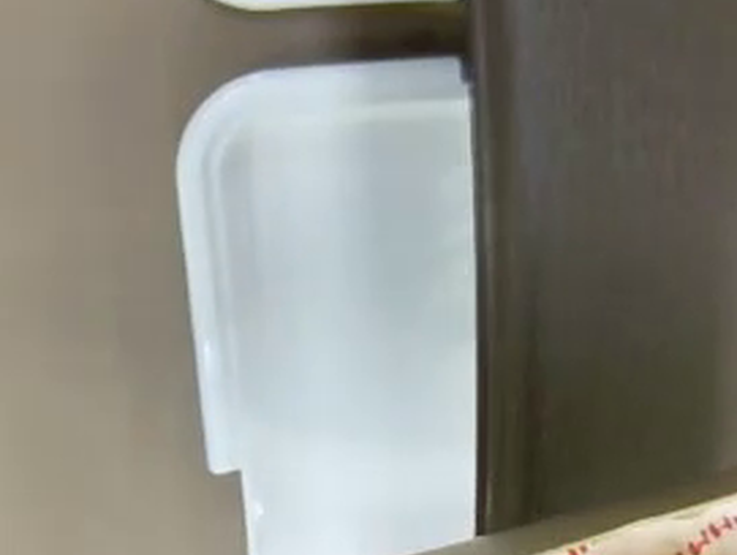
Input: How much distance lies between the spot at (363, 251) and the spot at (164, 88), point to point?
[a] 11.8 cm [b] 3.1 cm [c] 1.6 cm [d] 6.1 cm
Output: a
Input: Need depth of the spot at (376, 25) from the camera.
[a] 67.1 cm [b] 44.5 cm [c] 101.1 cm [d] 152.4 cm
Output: b
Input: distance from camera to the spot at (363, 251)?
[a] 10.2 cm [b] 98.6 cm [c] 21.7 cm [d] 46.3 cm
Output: d
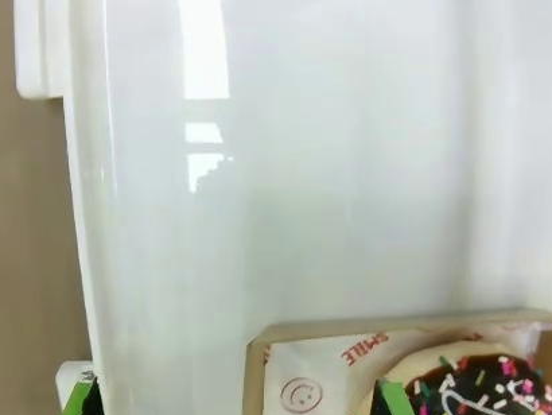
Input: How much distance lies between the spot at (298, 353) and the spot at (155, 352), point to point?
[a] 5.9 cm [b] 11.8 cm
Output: a
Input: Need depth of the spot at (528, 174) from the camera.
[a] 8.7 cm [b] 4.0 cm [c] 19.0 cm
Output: c
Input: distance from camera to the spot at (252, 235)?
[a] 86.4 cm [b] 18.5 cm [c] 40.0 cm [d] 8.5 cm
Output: b
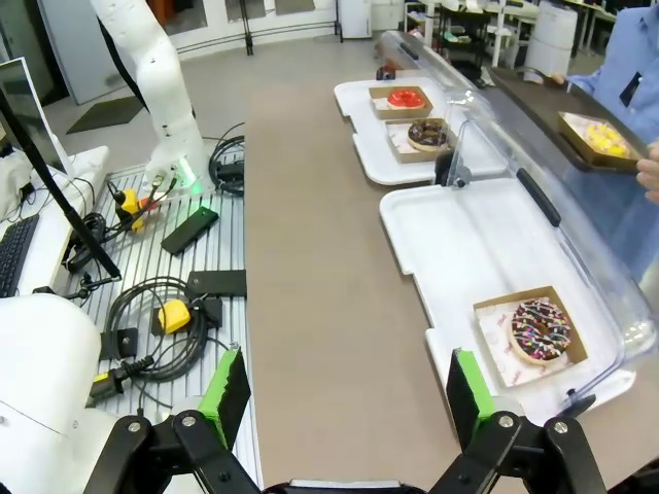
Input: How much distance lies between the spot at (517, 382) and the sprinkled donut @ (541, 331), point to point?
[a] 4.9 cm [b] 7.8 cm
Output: b
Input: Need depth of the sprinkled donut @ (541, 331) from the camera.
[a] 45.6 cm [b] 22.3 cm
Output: a
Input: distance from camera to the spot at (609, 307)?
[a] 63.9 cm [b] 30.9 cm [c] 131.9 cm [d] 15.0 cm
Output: b
